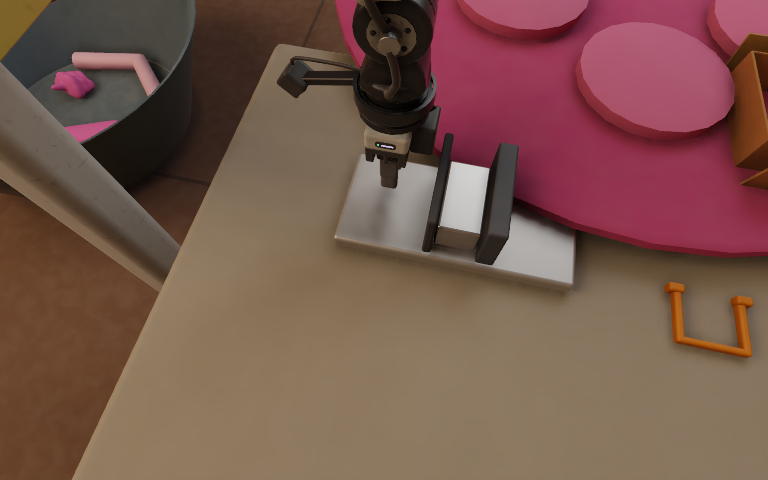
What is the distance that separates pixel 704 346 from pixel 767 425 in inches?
3.29

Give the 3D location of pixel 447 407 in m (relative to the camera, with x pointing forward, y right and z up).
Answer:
(0.414, 0.060, -0.159)

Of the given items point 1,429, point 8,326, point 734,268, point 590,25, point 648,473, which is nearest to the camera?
point 648,473

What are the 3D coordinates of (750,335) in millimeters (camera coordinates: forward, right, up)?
(446, 375, -98)

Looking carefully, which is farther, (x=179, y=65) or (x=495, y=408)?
(x=179, y=65)

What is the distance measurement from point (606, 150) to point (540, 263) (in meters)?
0.159

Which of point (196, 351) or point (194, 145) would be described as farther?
point (194, 145)

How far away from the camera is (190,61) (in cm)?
129.8

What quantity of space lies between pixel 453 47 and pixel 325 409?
1.517 feet

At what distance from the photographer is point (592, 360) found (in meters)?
0.434

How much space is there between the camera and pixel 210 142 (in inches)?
59.75

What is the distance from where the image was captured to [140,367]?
42.9cm

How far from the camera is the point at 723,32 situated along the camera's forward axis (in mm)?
557

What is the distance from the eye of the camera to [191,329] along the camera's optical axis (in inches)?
17.53

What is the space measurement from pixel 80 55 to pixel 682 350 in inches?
78.66

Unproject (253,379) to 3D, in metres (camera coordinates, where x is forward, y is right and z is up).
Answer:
(0.424, -0.127, -0.136)

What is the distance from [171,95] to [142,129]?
0.412 feet

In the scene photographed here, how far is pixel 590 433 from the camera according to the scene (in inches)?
15.95

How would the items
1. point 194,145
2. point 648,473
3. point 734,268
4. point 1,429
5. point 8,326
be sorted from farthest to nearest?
point 194,145 → point 8,326 → point 1,429 → point 734,268 → point 648,473

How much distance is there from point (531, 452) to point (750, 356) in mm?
241

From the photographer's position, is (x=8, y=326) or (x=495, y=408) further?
(x=8, y=326)

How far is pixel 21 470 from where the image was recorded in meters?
1.076

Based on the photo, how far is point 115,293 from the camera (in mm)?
1276
